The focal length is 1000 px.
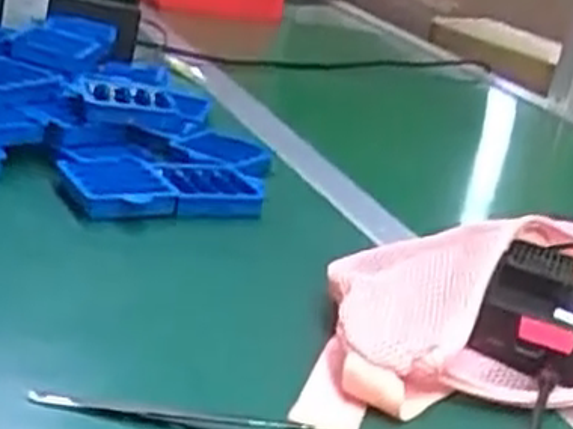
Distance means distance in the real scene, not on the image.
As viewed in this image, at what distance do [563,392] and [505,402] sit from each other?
1.32 inches

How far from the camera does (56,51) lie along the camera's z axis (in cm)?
76.0

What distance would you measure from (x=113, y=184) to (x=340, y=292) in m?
0.21

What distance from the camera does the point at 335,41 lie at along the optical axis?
144.2 centimetres

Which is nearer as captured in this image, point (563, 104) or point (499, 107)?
point (563, 104)

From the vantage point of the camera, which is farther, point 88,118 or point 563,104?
point 563,104

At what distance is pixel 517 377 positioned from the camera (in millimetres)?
519

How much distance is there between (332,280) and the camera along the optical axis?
529 mm

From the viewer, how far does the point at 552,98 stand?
1.05 m

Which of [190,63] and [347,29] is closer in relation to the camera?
[190,63]

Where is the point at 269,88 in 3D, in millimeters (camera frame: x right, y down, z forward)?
(-19, -142, 1127)

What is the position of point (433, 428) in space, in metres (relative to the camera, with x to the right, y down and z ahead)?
(0.067, 0.098, 0.459)

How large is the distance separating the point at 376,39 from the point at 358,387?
1.03 meters

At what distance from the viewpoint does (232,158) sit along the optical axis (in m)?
0.76

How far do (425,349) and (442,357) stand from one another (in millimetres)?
10

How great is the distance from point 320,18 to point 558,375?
1.03 meters

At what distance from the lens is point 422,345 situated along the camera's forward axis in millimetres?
472

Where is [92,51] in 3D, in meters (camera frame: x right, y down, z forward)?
(-0.157, -0.132, 0.812)

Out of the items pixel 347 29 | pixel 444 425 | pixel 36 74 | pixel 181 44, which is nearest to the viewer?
pixel 444 425

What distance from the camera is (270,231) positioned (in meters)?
0.66

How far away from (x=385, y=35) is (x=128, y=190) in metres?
0.87

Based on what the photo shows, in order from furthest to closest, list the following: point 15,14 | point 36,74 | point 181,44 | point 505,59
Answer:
point 505,59, point 181,44, point 15,14, point 36,74

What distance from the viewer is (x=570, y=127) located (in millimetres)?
1067
